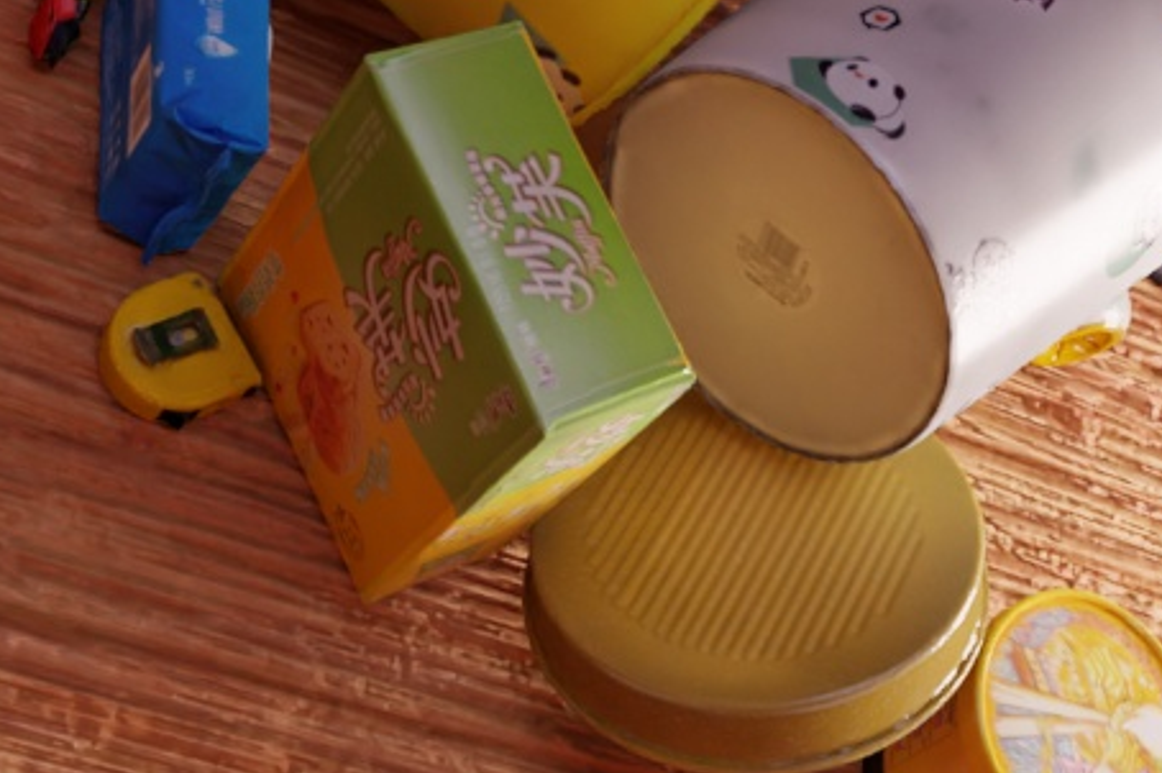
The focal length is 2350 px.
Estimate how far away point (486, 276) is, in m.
0.884
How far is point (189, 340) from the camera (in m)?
0.942
